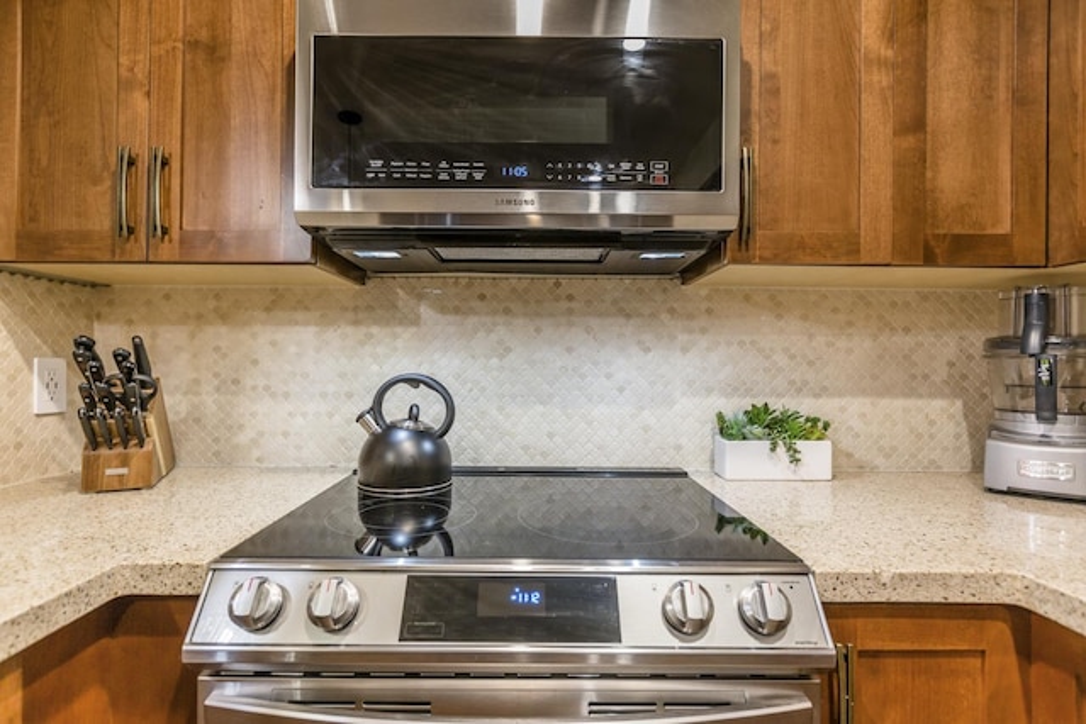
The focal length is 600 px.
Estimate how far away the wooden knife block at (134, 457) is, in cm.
124.0
